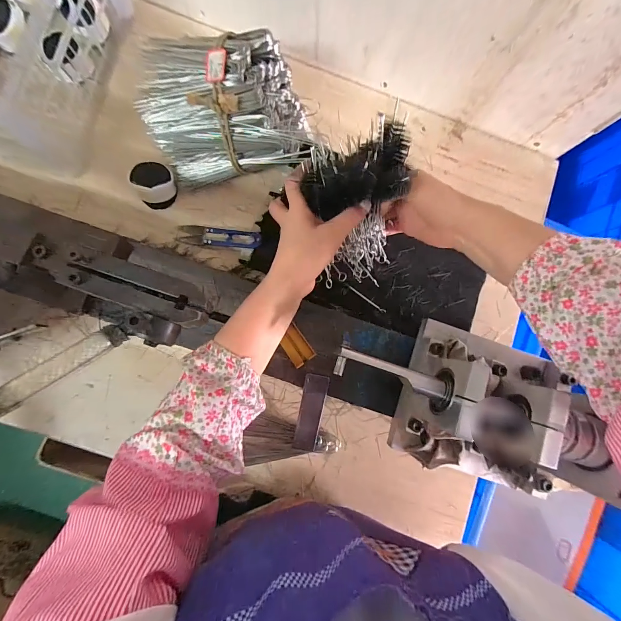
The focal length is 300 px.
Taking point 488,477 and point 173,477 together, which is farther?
point 488,477

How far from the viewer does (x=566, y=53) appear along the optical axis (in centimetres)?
33.4

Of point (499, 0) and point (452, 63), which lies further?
point (452, 63)

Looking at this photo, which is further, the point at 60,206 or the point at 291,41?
the point at 291,41

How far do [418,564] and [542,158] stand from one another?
55.1 cm

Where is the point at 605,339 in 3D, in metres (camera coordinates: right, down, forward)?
(0.217, 0.021, 0.223)

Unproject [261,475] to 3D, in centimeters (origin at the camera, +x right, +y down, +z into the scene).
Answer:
(-6.3, 21.4, 39.3)

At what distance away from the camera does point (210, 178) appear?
411 mm

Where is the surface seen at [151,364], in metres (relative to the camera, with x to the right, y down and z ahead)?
(-0.207, 0.070, 0.398)

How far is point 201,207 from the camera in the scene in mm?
417

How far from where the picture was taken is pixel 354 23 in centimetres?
36.7

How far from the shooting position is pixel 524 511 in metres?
0.678

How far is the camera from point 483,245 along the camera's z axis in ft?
0.985

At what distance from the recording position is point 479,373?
238 millimetres

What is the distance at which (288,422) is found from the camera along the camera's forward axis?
1.312 ft

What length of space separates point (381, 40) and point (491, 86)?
0.503ft

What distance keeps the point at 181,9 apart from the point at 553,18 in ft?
1.507

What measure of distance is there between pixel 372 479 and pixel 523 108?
0.536 m

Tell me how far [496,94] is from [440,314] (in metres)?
0.299

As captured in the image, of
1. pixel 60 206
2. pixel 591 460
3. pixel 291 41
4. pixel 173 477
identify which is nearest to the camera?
pixel 173 477

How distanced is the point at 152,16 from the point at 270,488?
67.5 centimetres

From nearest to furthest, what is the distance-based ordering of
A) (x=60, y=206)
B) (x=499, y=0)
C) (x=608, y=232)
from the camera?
(x=499, y=0)
(x=60, y=206)
(x=608, y=232)

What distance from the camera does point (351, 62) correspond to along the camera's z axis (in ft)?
1.373
